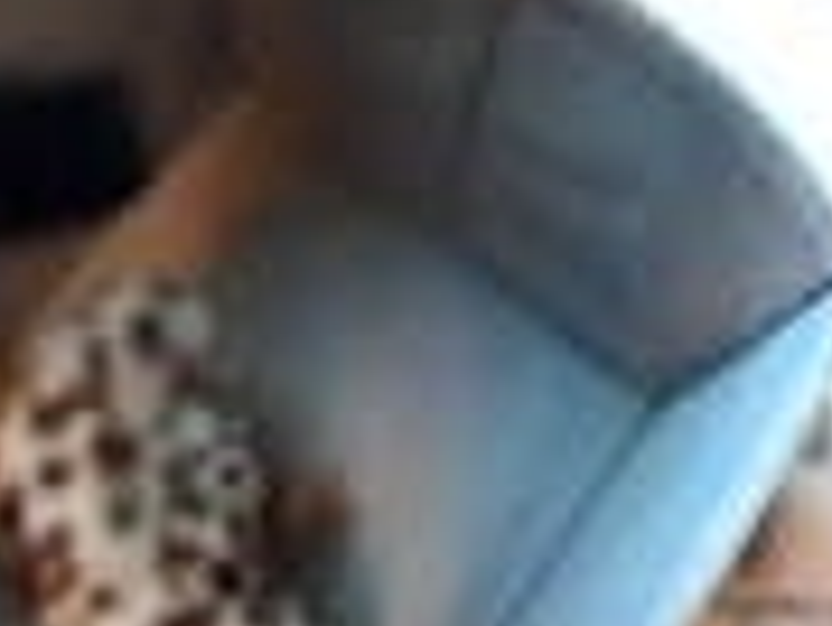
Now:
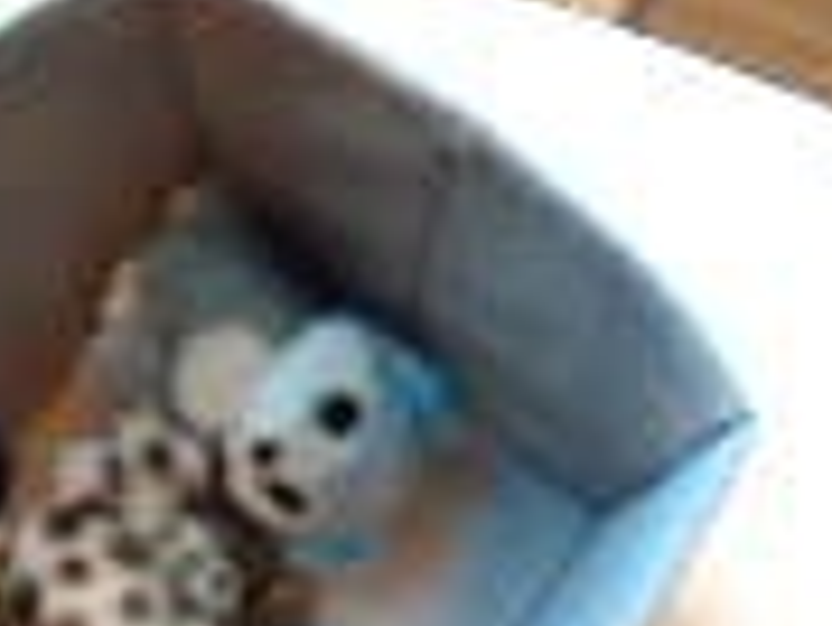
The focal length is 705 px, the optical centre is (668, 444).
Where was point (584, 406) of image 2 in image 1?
[659, 265]
